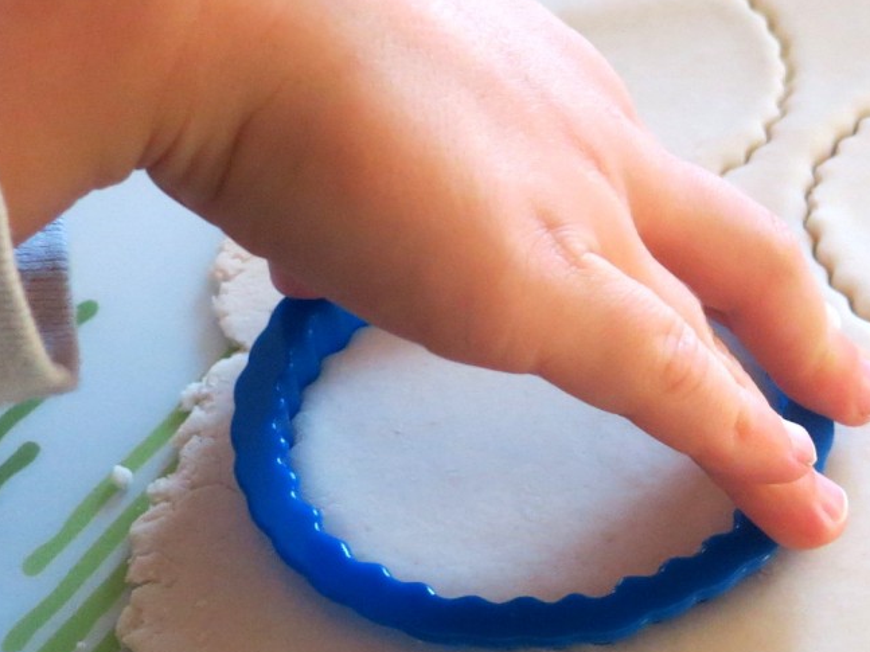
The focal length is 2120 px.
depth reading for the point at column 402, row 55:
10 inches.
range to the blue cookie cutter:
11 inches.
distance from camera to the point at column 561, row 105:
11 inches.
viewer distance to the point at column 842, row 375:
12 inches.
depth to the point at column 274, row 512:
12 inches.
